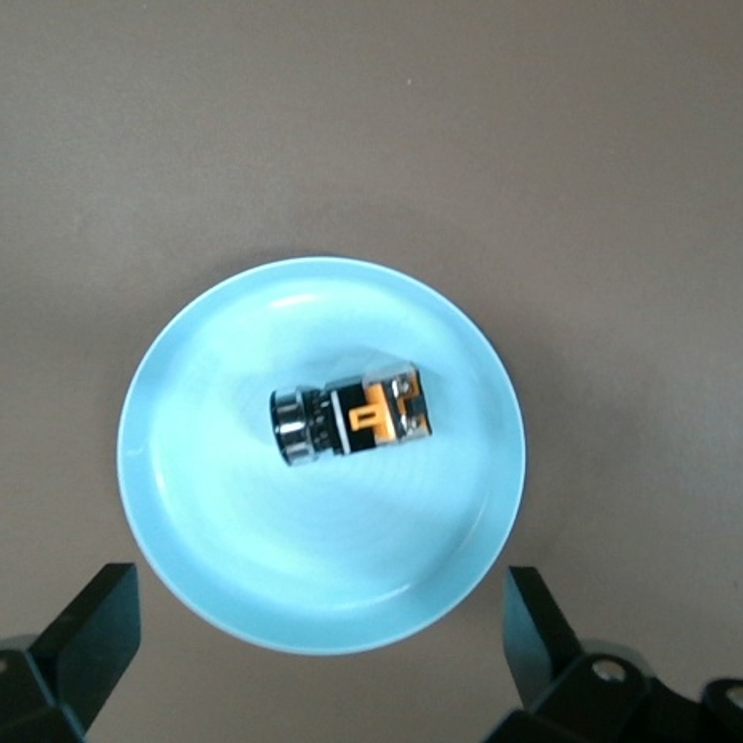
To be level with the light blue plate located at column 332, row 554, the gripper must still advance 131 mm.
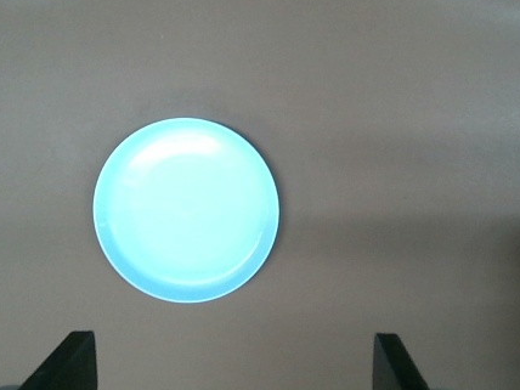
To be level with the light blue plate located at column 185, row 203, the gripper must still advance 314 mm.
